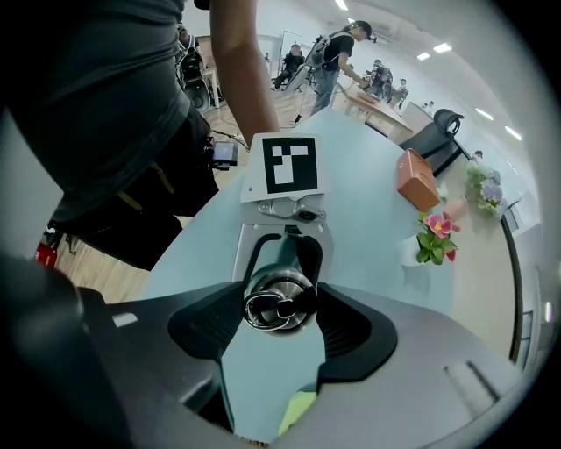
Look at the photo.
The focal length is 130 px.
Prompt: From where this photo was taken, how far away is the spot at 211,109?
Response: 169.2 cm

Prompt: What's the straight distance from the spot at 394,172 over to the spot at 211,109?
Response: 268.1 cm

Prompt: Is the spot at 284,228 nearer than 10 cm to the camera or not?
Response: no

